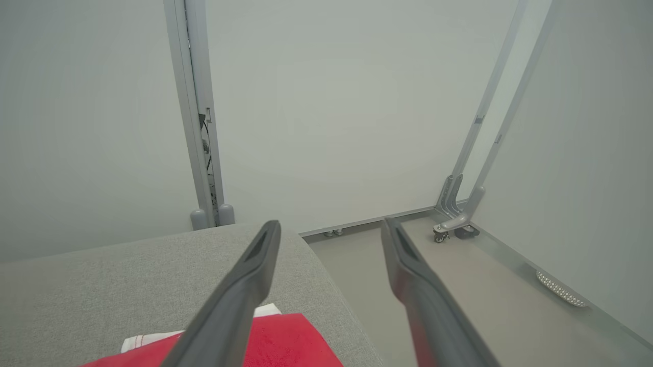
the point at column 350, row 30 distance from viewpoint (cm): 59.6
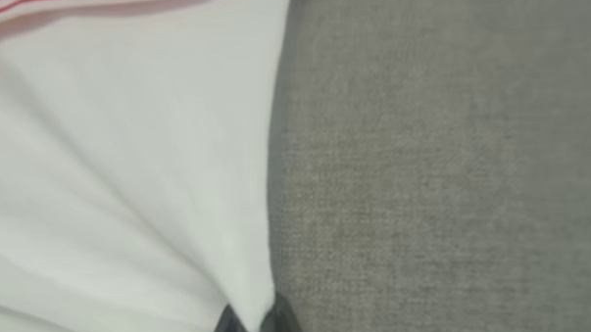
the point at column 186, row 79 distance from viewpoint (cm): 11.8
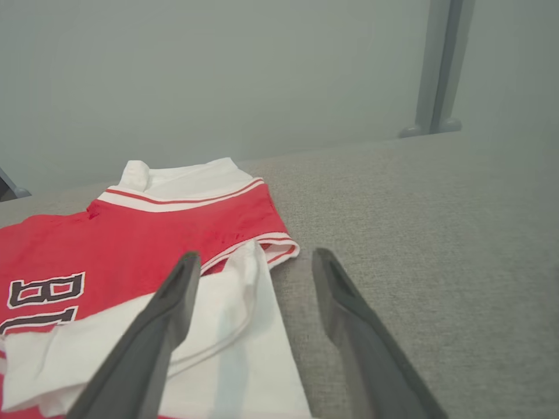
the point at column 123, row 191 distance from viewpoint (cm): 26.5
